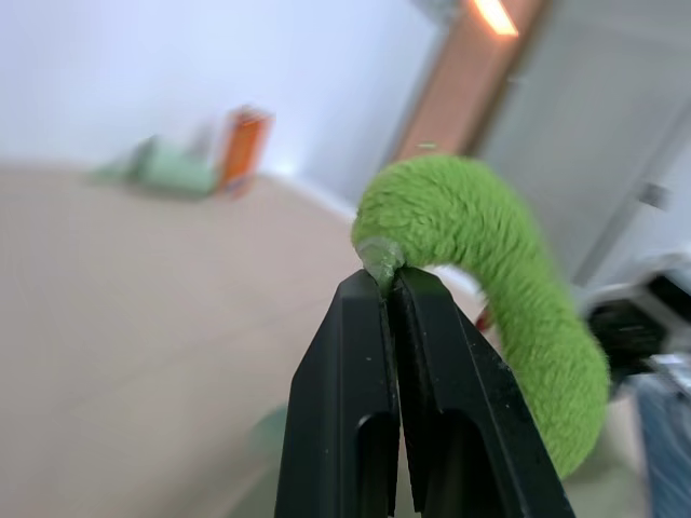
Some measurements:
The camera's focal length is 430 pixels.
[request] How far is the point at column 380, row 346 from where the picture was taken, in cm? Roughly is fine.
[reply] around 7 centimeters
[request] Would you say the point at column 398, row 283 lies more than 5.1 centimeters from where the camera is?
[reply] yes
[request] the depth at the point at column 559, row 335, in cm? Roughly is fine.
[reply] around 10 centimeters
[request] How far does the camera sit from the point at column 493, row 380, in cm? Roughly is fine.
[reply] around 6 centimeters
[request] distance from camera to the point at column 380, row 305, in cm? Roughly is fine.
[reply] around 7 centimeters
[request] The point at column 560, row 376 is how far from the camera, in cm? Roughly is fine.
[reply] around 10 centimeters
[request] How far into the scene is the point at column 320, row 204, counting from the camera, in cm? Roughly is fine.
[reply] around 86 centimeters
[request] Length of the straight line joining the point at column 380, row 346 and the point at column 320, row 204, in cm? Roughly is fine.
[reply] around 81 centimeters
